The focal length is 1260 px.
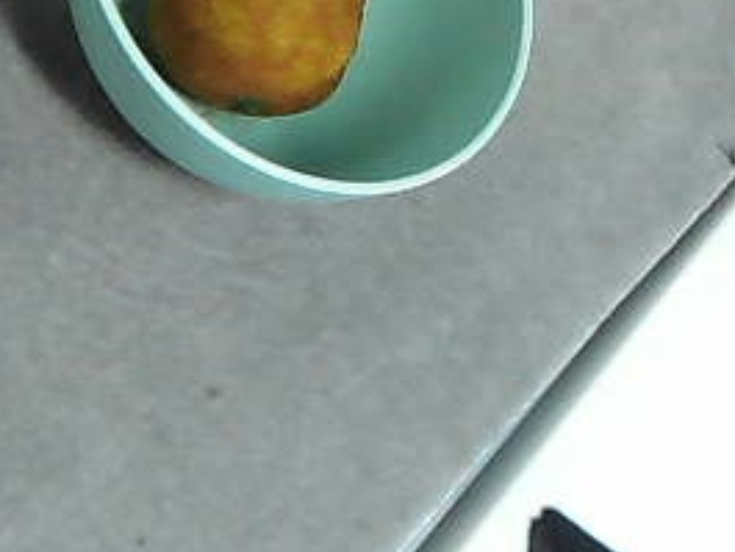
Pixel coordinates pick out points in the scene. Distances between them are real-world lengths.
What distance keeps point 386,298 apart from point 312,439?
47 millimetres

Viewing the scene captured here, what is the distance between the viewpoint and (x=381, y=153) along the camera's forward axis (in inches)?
12.59

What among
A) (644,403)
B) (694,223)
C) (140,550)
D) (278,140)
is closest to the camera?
(140,550)

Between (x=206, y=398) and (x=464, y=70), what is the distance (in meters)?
0.11

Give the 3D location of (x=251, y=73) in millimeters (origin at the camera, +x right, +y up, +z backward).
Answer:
(-28, 49, -302)

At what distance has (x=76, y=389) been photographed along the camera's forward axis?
295 millimetres

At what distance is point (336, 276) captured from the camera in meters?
0.34

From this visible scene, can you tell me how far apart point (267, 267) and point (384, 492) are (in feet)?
0.22

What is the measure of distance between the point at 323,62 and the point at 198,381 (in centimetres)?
8.5

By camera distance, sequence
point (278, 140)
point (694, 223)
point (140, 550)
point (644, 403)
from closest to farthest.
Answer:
point (140, 550), point (278, 140), point (644, 403), point (694, 223)

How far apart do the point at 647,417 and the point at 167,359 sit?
0.15 metres

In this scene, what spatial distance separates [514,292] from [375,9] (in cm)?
9.1

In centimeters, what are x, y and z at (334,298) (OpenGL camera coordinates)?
(-0.9, -0.6, -33.8)

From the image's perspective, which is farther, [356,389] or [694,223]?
[694,223]

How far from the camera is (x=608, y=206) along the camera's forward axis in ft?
1.30

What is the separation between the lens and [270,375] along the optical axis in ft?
1.06

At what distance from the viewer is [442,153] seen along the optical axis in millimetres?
305

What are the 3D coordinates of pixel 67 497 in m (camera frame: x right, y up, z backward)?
(-0.069, -0.051, -0.287)

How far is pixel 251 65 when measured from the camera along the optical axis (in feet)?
0.99

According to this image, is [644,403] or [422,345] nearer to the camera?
[422,345]

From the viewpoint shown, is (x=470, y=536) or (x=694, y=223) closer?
(x=470, y=536)

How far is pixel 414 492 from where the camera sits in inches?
13.19

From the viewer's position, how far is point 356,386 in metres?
0.34
